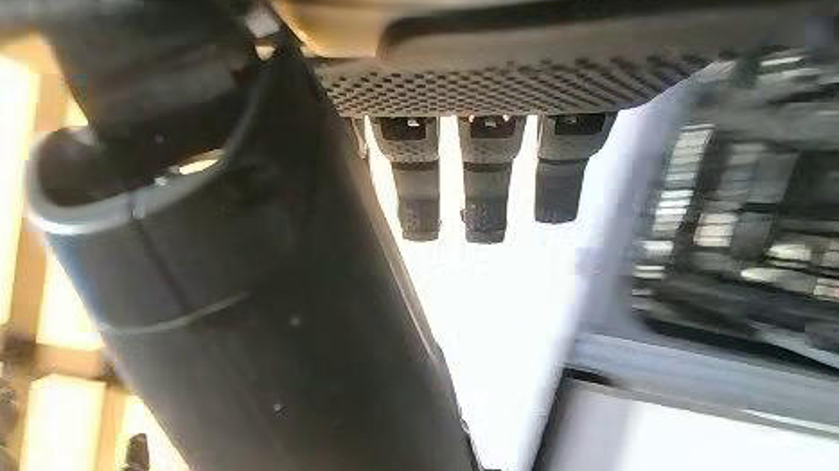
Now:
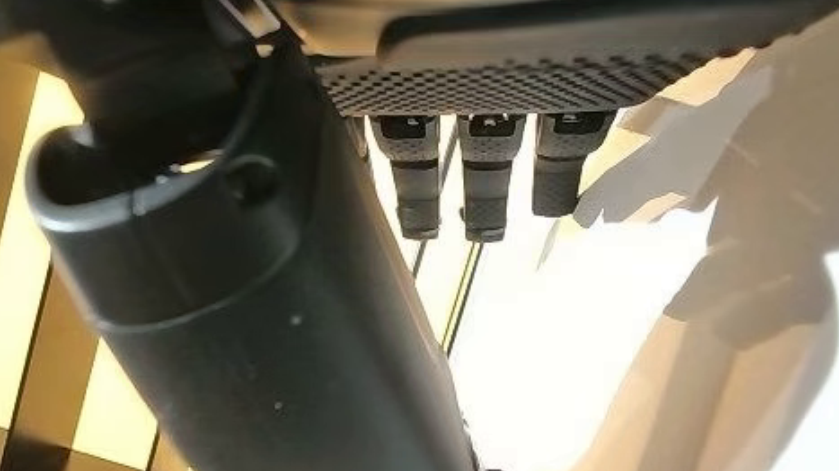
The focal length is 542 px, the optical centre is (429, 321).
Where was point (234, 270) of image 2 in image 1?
on the gripper
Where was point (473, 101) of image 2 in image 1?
on the gripper
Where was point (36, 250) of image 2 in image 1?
hidden
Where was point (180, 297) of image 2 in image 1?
on the gripper
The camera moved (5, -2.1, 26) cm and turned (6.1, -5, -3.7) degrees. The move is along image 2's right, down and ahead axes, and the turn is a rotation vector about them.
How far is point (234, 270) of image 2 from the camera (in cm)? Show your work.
In image 1: it moves with the camera, so can't triangulate
Depth ≈ 5.0 cm
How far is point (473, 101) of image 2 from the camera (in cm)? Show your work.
In image 1: it moves with the camera, so can't triangulate
Depth ≈ 7.7 cm
